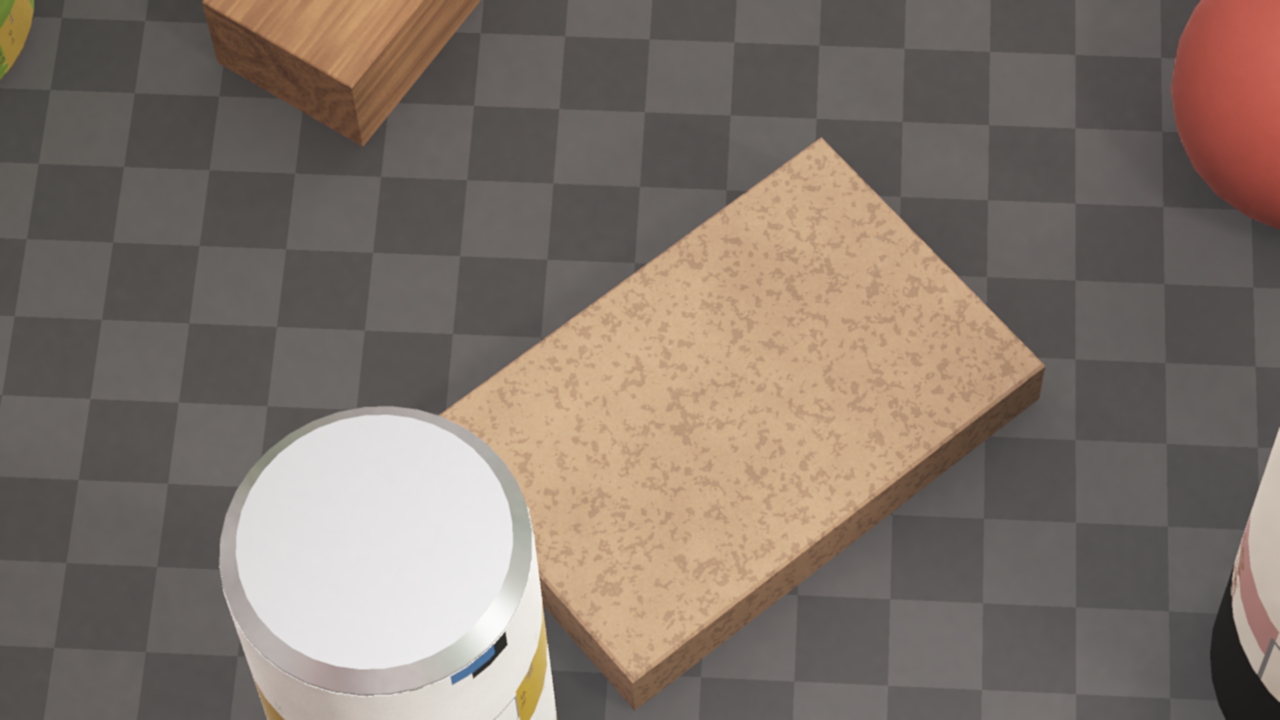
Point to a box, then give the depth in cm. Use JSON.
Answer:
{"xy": [742, 416], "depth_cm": 82.9}

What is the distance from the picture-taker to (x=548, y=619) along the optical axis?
2.714 ft

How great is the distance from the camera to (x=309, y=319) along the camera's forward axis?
86.6 cm

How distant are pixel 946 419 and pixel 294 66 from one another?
7.62 inches

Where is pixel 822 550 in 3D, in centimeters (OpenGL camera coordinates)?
(4.5, -4.6, -82.2)

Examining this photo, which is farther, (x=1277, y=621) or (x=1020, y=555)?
(x=1020, y=555)

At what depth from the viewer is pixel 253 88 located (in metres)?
0.90

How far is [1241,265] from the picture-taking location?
867 mm

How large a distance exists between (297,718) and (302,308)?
0.565ft

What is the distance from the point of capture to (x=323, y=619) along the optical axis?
697 mm

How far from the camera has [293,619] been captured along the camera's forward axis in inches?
27.44

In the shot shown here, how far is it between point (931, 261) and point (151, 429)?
7.93 inches

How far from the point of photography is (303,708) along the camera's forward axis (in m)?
0.71

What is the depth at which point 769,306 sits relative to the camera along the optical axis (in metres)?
0.84

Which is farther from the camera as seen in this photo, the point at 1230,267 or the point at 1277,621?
the point at 1230,267

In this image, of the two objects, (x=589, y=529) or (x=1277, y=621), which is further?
(x=589, y=529)

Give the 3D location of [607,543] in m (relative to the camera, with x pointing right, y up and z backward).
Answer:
(-0.008, -0.044, -0.814)
